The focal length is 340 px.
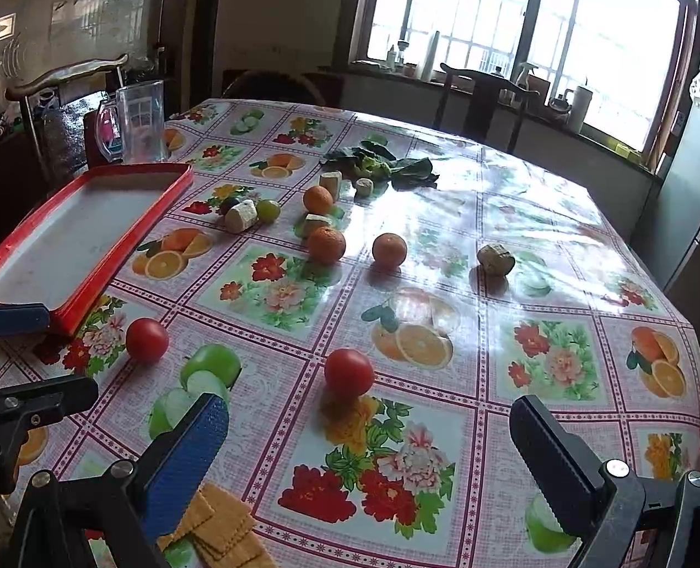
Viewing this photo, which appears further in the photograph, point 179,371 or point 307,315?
point 307,315

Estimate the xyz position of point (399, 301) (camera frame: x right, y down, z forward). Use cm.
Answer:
(4.3, 1.5, 29.3)

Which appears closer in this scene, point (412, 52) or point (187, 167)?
point (187, 167)

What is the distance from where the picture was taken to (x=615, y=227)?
1.384m

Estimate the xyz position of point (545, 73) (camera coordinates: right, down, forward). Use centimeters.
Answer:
(97.4, -109.4, 127.0)

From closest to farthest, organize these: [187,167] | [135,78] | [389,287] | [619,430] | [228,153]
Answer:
[619,430] → [389,287] → [187,167] → [228,153] → [135,78]

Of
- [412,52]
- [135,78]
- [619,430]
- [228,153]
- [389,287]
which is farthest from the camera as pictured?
[412,52]

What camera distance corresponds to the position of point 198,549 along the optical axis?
0.122m

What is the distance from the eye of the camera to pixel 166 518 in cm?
6.0

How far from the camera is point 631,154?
118.5 cm

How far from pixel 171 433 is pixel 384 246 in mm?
265

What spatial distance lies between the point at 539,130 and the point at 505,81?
29.4cm

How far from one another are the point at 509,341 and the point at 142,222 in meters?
0.380

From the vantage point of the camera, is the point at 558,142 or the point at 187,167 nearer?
the point at 187,167

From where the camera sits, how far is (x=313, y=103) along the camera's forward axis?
166.4 centimetres

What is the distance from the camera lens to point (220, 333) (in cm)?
24.2

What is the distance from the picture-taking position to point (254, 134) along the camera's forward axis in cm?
55.7

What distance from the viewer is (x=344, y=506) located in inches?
6.16

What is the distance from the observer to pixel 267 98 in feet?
5.608

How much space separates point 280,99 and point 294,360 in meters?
1.870

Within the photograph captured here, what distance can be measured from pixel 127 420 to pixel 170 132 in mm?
551

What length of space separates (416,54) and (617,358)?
1.791 metres

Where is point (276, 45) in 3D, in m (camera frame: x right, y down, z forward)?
(-0.426, -1.346, 1.538)
